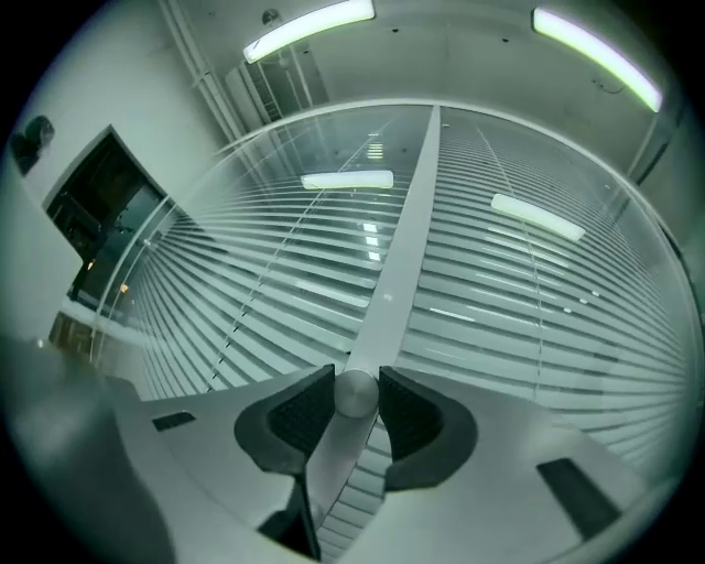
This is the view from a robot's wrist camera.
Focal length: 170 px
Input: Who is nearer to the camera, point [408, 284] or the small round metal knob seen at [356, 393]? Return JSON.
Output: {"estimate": "small round metal knob seen at [356, 393]"}
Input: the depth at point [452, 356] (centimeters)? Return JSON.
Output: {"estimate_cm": 12}
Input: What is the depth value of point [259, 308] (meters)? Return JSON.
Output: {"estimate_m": 0.18}
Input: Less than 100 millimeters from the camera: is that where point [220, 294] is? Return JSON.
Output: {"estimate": false}
